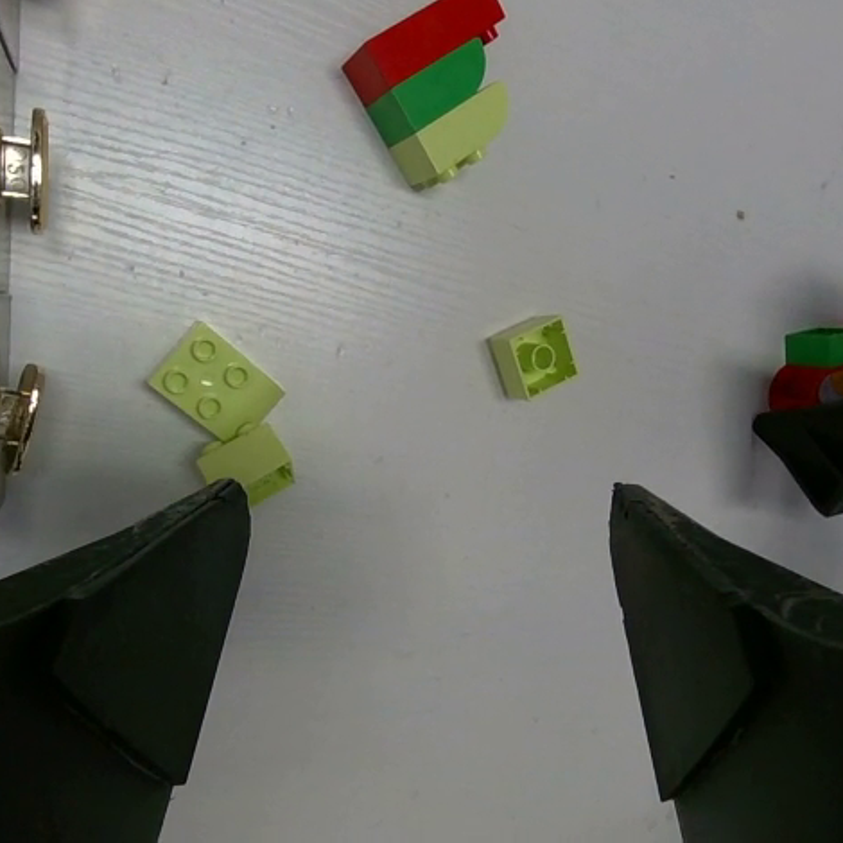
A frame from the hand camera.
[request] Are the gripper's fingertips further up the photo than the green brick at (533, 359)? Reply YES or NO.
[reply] NO
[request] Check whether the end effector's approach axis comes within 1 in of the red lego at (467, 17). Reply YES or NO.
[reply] YES
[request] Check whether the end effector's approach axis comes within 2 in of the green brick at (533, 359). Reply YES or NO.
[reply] NO
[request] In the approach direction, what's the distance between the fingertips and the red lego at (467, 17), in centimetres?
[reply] 22.9
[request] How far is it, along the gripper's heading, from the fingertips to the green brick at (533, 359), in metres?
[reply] 0.154
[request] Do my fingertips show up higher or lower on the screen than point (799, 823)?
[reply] higher
